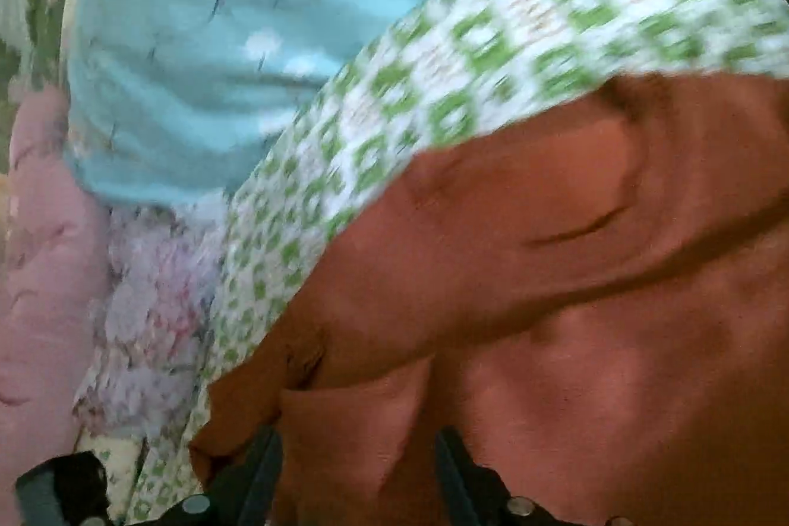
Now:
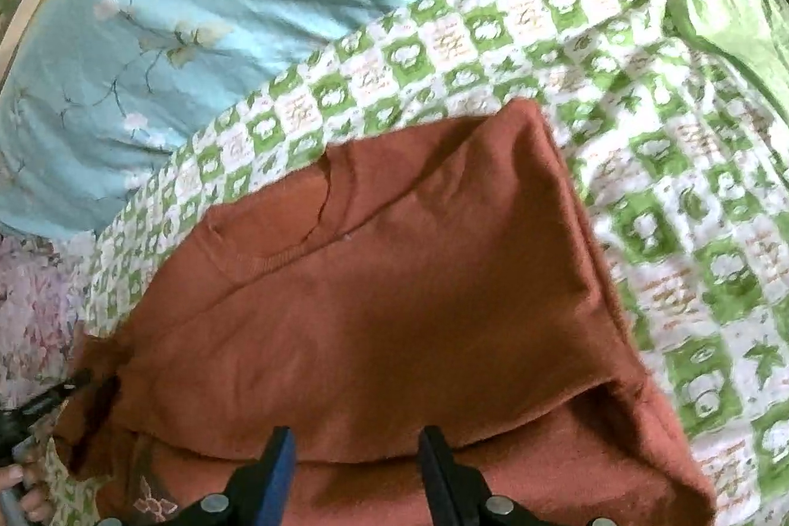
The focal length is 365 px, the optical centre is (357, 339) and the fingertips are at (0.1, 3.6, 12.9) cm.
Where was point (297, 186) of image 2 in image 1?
[573, 133]
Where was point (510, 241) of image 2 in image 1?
out of view
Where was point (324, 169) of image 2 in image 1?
[617, 109]
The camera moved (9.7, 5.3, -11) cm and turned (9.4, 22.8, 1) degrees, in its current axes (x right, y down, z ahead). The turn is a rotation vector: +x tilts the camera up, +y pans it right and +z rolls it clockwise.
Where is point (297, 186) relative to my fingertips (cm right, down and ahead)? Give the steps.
Match in image 1: (573, 133)
Lens distortion: too large to triangulate
Depth ~ 28.8 cm
Right of the camera ~ -5.1 cm
Down from the camera ~ -13.0 cm
From the fingertips = (right, down, depth) - fingertips = (-5.1, -13.0, 28.8) - (0.1, 3.6, 12.9) = (-5.2, -16.6, 15.9) cm
Is that point where the fingertips would close? no
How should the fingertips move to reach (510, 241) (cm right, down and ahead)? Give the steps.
Match in image 1: out of view, so can't triangulate
Depth ~ 17.9 cm
Right of the camera ~ 8.3 cm
Down from the camera ~ -5.3 cm
From the fingertips = (right, down, depth) - fingertips = (8.3, -5.3, 17.9) - (0.1, 3.6, 12.9) = (8.2, -8.9, 5.0) cm
Is that point where the fingertips would close? no
